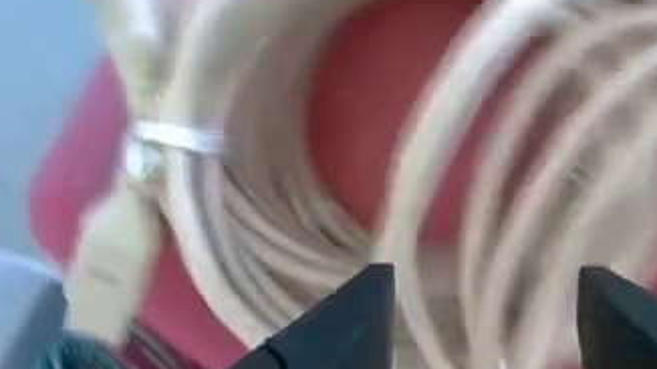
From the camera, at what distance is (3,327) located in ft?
0.73

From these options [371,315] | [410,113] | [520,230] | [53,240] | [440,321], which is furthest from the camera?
[410,113]

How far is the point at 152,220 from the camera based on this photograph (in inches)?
6.76

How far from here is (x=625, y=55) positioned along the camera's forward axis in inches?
5.73

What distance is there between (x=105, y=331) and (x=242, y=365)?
0.400 feet

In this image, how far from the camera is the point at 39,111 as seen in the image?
1376 mm

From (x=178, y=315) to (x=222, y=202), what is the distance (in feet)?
0.13

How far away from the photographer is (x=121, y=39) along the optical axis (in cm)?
16.7

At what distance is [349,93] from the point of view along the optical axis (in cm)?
24.2

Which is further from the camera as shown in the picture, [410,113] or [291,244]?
[410,113]

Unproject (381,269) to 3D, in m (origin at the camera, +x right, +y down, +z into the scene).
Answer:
(0.009, 0.013, 0.103)

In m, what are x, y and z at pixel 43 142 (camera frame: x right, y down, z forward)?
(-0.550, -0.083, 1.365)

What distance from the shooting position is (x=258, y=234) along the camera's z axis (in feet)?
0.60

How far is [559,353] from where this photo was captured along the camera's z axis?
15.8 cm

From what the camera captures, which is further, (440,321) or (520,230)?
(440,321)

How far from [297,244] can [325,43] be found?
8.9 cm

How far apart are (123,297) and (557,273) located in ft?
0.36

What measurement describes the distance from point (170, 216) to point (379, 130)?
9.3cm

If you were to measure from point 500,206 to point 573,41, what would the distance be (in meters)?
0.04

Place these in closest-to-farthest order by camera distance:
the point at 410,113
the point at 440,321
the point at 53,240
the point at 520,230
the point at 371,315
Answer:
1. the point at 371,315
2. the point at 520,230
3. the point at 440,321
4. the point at 53,240
5. the point at 410,113

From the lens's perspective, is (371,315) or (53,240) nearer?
(371,315)

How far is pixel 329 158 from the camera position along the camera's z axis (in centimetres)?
24.3

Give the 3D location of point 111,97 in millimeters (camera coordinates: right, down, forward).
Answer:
(-65, -27, 211)
